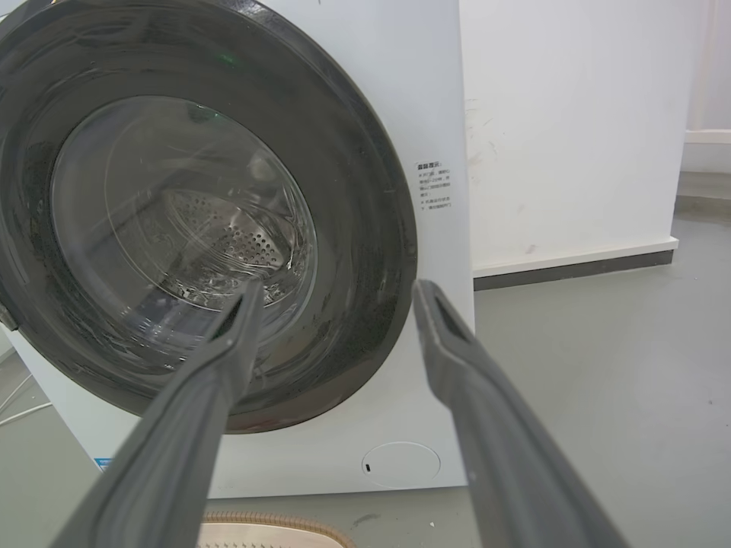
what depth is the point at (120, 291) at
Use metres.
0.440 m
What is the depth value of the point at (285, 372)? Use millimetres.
440 mm
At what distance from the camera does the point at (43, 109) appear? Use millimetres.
320 mm
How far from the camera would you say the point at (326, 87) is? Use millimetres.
281 mm
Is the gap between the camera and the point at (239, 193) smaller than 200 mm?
no
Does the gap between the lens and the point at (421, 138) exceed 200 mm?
yes
